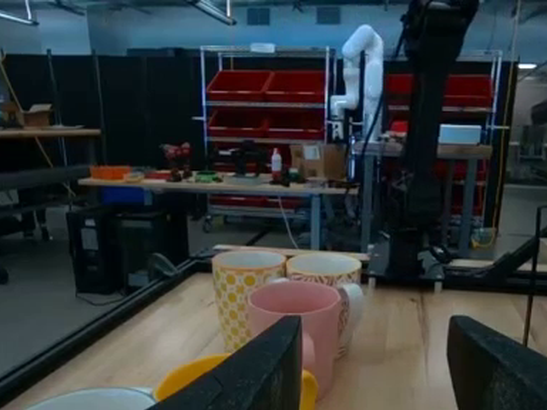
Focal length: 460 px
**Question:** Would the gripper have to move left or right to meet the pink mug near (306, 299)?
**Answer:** Left

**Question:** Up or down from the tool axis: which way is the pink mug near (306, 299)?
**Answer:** Down

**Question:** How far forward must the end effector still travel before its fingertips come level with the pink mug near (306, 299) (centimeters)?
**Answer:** Approximately 33.7 cm

